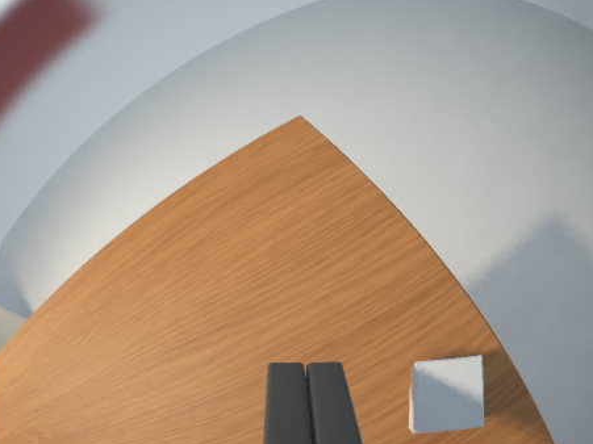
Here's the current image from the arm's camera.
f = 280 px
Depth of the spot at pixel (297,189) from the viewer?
Estimated at 8.5 inches.
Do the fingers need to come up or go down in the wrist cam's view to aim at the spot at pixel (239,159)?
The gripper should go up.
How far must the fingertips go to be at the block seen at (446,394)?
2.4 inches away.
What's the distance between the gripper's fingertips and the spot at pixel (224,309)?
3.8 inches away.
